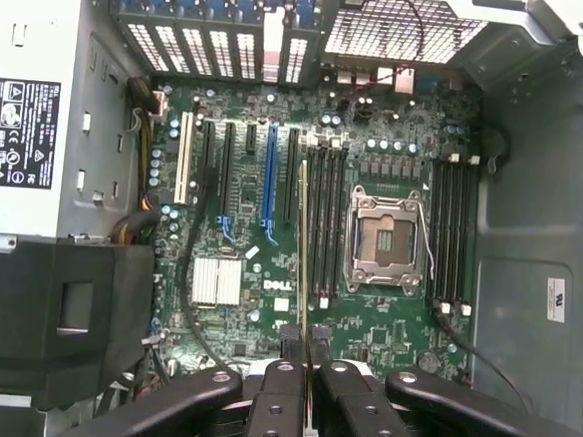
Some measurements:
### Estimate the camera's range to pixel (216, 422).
About 95 mm

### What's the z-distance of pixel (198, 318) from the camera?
About 370 mm

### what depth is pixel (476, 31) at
About 298 mm

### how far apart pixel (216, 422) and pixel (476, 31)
About 320 mm

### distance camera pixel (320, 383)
About 109 mm

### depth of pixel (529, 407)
About 298 mm

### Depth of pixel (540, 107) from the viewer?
About 313 mm

